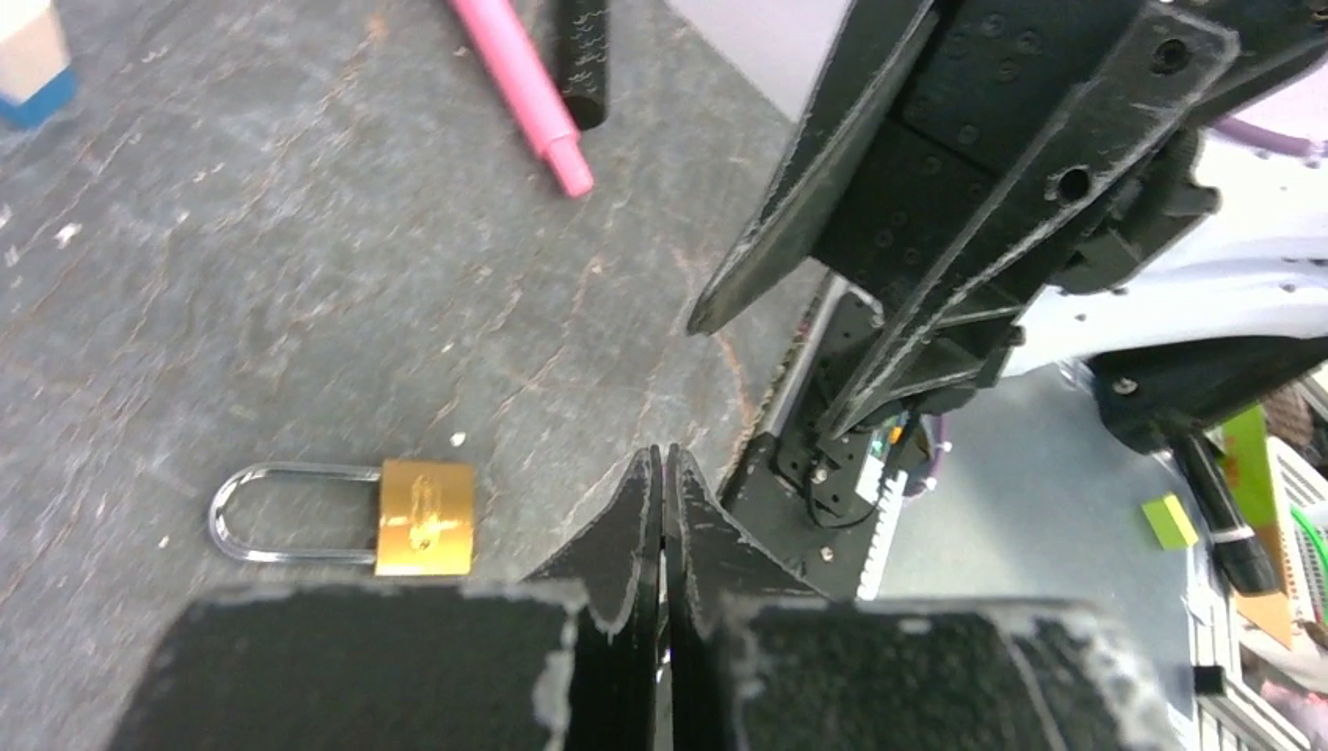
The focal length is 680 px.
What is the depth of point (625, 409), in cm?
43.6
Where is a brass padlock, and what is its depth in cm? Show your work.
Location: (426, 488)
Edge pixels: (340, 465), (340, 564)
Apparent size = 564 - 465 = 99 px
True size ≈ 4.8 cm
Distance = focal length × true size / apparent size = 680 × 4.8 / 99 = 33.0 cm
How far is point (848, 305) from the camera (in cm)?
57.0
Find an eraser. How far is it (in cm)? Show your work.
Location: (1169, 520)
Edge pixels: (1159, 500), (1183, 547)
Apparent size = √((1183 - 1159)² + (547 - 500)²) = 53 px
True size ≈ 5.3 cm
Distance = focal length × true size / apparent size = 680 × 5.3 / 53 = 68.0 cm
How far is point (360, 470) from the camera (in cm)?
34.0
